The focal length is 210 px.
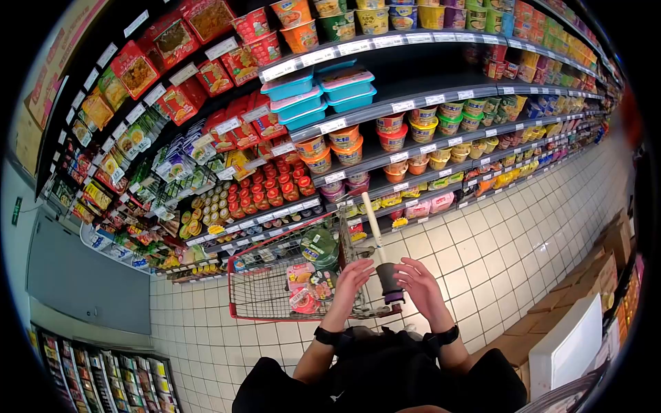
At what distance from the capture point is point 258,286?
50.63 inches

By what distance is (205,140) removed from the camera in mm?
704

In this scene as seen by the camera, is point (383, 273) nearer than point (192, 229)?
Yes

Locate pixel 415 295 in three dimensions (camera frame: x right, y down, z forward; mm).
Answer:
(215, 216, 449)

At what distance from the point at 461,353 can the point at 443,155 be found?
1.04 metres

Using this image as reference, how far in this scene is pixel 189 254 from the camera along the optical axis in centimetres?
157.4

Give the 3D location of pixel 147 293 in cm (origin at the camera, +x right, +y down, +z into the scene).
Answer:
(-244.8, 120.2, 193.4)

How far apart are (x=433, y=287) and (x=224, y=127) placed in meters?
0.83

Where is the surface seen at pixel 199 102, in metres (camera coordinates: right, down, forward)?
(-0.525, -0.425, 0.688)

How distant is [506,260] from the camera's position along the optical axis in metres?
1.40

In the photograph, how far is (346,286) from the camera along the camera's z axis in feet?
1.57

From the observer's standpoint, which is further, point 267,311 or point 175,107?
point 267,311

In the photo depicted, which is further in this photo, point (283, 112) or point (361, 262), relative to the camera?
point (283, 112)

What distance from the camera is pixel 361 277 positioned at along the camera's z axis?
55.1 cm

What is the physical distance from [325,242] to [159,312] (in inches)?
99.42

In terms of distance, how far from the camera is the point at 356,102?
69.9cm

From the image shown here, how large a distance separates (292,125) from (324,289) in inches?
25.33

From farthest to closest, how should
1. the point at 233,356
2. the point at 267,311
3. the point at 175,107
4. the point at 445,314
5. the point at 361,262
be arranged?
the point at 233,356
the point at 267,311
the point at 175,107
the point at 361,262
the point at 445,314

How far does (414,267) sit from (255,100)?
0.76 meters

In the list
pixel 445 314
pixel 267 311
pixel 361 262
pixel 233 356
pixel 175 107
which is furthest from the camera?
pixel 233 356

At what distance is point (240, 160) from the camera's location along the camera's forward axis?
3.316 feet

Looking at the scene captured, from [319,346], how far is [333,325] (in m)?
0.07

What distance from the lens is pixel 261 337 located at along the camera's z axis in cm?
153.9
